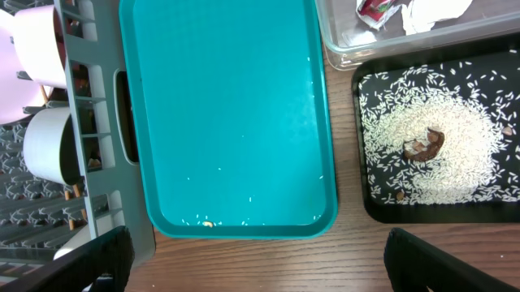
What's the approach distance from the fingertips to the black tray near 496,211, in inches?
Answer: 6.5 inches.
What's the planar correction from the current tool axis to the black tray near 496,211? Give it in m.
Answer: Right: 0.266 meters, down: 0.118 meters.
